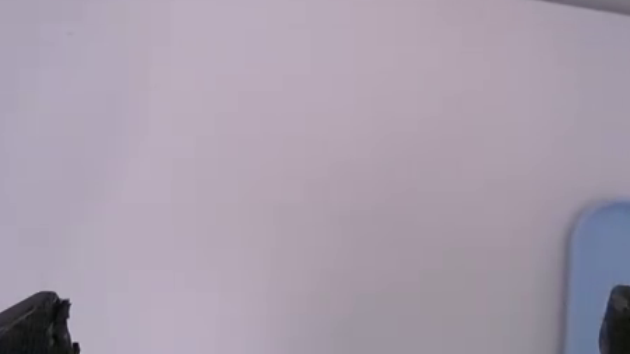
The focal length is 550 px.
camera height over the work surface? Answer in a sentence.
The camera is at 34.3 centimetres.
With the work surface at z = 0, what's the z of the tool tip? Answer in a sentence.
I'd estimate 24.2 centimetres.
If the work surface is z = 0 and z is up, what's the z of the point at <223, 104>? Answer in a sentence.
Its height is 0.0 centimetres.
